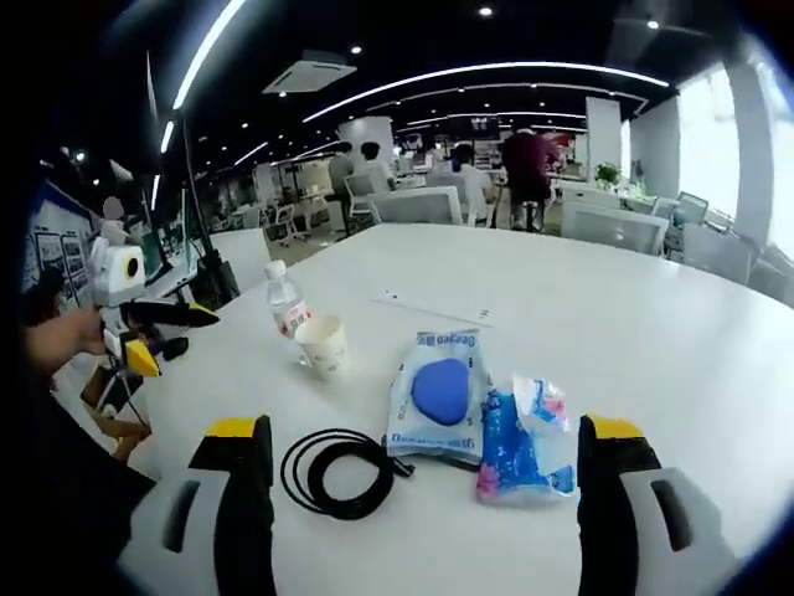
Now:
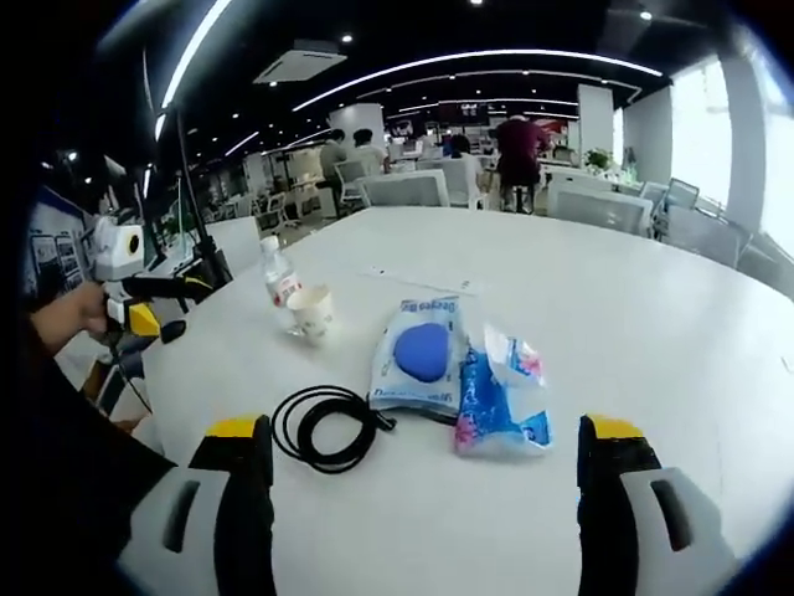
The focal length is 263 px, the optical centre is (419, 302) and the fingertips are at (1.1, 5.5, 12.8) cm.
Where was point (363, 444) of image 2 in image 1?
[380, 490]
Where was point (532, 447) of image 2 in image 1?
[557, 496]
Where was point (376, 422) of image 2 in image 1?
[393, 468]
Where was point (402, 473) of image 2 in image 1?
[422, 521]
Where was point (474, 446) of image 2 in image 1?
[498, 496]
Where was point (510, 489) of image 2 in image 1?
[532, 536]
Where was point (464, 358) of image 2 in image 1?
[486, 399]
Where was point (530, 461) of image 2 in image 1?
[552, 506]
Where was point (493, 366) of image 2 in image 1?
[521, 416]
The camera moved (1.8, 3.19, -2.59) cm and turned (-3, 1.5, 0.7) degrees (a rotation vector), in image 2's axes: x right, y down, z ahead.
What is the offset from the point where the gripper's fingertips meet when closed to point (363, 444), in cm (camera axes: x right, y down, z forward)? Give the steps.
In image 1: (380, 490)
Lens distortion: too large to triangulate
Estimated depth ≈ 25.7 cm
Right of the camera ≈ -6.2 cm
Down from the camera ≈ 15.7 cm
Offset = (right, down, depth) − fingertips = (-6.2, 15.7, 25.7) − (1.1, 5.5, 12.8) = (-7.3, 10.2, 12.9) cm
Between the fingers? no
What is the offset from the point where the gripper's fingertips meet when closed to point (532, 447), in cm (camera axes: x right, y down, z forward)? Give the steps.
In image 1: (557, 496)
Lens distortion: too large to triangulate
Estimated depth ≈ 21.7 cm
Right of the camera ≈ 11.4 cm
Down from the camera ≈ 14.5 cm
Offset = (right, down, depth) − fingertips = (11.4, 14.5, 21.7) − (1.1, 5.5, 12.8) = (10.3, 9.0, 8.9) cm
Between the fingers? no
